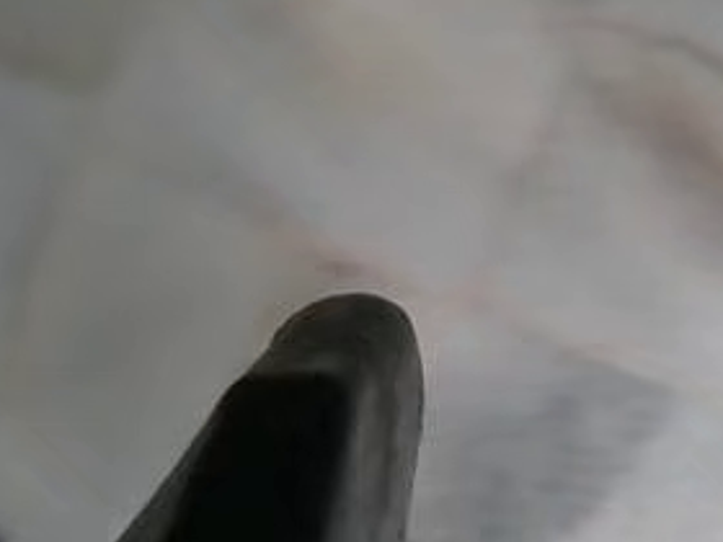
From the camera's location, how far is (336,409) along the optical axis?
70mm

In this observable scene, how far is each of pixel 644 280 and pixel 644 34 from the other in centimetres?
17.2

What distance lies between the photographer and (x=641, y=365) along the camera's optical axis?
61.5 cm

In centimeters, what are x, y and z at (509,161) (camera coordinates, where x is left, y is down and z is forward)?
(-9.5, -6.9, 65.6)

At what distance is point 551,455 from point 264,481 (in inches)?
22.57

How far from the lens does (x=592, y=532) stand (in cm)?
60.4

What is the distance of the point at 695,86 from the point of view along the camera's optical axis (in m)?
0.658

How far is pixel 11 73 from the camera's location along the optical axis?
851 millimetres

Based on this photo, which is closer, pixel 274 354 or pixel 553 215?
pixel 274 354

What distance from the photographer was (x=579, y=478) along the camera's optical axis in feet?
2.005

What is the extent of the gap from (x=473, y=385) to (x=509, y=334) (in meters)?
0.038

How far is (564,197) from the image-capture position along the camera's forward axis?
2.111 feet

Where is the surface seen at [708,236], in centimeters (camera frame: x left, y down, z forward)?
(-21.4, -2.2, 62.3)

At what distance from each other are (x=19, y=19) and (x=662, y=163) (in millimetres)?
517

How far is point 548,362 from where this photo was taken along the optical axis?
0.626 m

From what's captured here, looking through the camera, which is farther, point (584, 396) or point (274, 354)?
point (584, 396)

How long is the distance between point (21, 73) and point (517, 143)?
0.408m

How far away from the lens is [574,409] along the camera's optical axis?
619 millimetres

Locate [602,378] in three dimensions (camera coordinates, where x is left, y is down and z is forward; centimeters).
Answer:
(-14.6, 6.5, 61.9)

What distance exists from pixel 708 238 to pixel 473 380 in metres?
0.169
